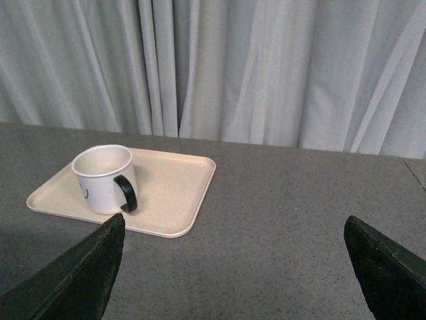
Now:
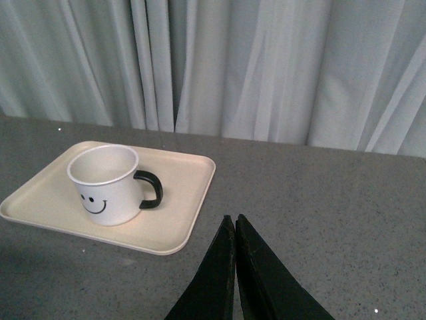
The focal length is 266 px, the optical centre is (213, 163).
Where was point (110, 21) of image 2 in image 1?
[122, 39]
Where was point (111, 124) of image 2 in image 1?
[120, 130]
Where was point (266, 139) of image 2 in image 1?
[261, 143]
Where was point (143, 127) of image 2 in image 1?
[149, 133]
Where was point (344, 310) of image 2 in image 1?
[325, 279]
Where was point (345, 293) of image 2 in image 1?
[327, 266]
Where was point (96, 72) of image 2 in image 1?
[108, 84]
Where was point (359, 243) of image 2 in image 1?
[340, 228]
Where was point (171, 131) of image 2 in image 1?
[175, 136]
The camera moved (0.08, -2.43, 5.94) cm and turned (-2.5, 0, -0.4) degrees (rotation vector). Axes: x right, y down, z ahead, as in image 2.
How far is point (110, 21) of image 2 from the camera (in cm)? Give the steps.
Same point in image 1: (122, 39)
Lens distortion: small
With the camera's turn undone = (122, 39) rotated by (2.5, 0, 0.4) degrees = (121, 24)
Shift in x = 121 - 110 = 11 px
Pixels from centre = 121 - 213 = -92 px
Depth = (focal length · move right - pixels from centre · move ahead) / shift = (266 · 0.08 - (-92) · 5.94) / 11 = (21.28 - (-546.48)) / 11 = 567.76 / 11 = 51.6 cm
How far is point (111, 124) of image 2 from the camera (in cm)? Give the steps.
Same point in image 1: (120, 130)
Lens distortion: small
With the camera's turn undone = (120, 130) rotated by (2.5, 0, 0.4) degrees = (120, 117)
Shift in x = 120 - 111 = 9 px, too small to triangulate
Depth by eye ≈ 66.5 cm
